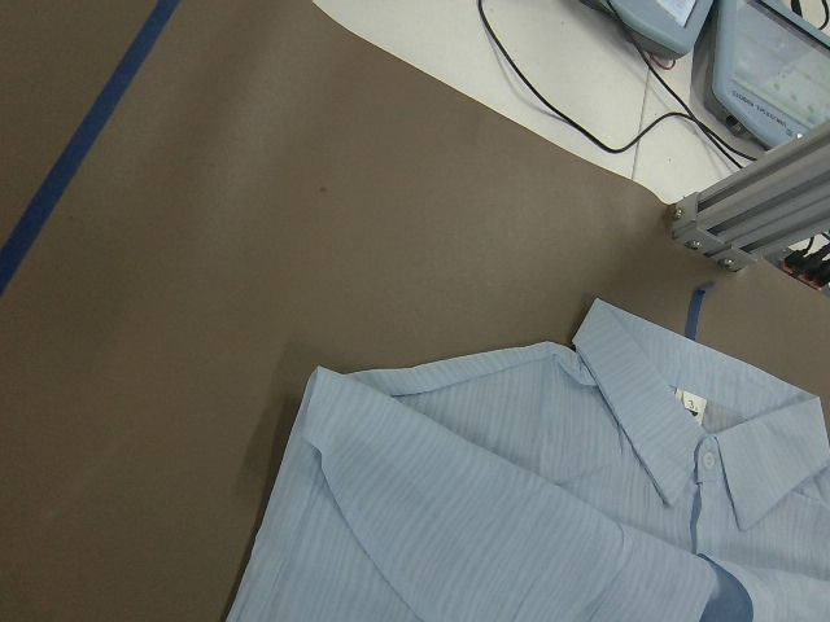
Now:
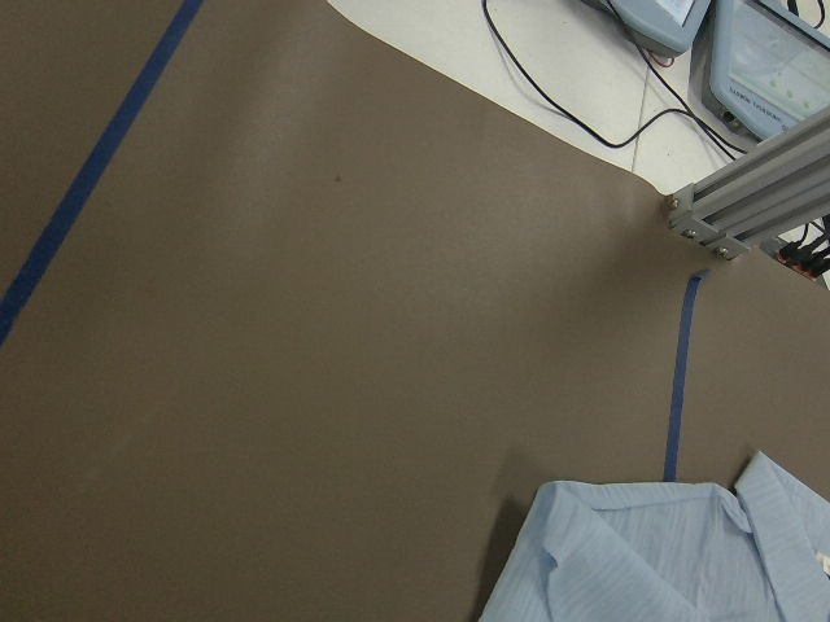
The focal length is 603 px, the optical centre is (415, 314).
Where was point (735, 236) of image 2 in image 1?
[741, 248]
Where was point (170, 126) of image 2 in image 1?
[142, 134]
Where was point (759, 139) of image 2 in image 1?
[763, 143]
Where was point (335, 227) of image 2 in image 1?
[319, 241]
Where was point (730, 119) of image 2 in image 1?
[733, 123]
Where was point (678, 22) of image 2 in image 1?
[680, 23]
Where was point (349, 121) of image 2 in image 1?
[335, 128]
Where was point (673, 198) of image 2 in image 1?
[677, 208]
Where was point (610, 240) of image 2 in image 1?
[610, 252]
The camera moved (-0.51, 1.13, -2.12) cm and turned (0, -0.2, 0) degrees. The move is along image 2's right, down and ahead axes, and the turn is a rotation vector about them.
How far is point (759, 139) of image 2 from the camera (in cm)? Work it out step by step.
Match in image 1: (763, 143)
Lens distortion: small
With the camera's turn undone = (763, 143) rotated by (0, 0.2, 0) degrees = (766, 143)
Shift in x = 766 - 759 = 7 px, too small to triangulate
Depth by eye ≈ 71.6 cm
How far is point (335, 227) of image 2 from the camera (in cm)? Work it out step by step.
Match in image 1: (319, 241)
Lens distortion: small
With the camera's turn undone = (319, 241) rotated by (0, 0.2, 0) degrees = (321, 241)
Shift in x = 321 - 335 = -14 px
Pixels from centre = 321 - 415 = -94 px
Depth = (focal length * move right - pixels from centre * move ahead) / shift = (603 * (-0.51) - (-94) * (-2.12)) / (-14) = (-307.53 - 199.28) / (-14) = -506.81 / (-14) = 36.2 cm
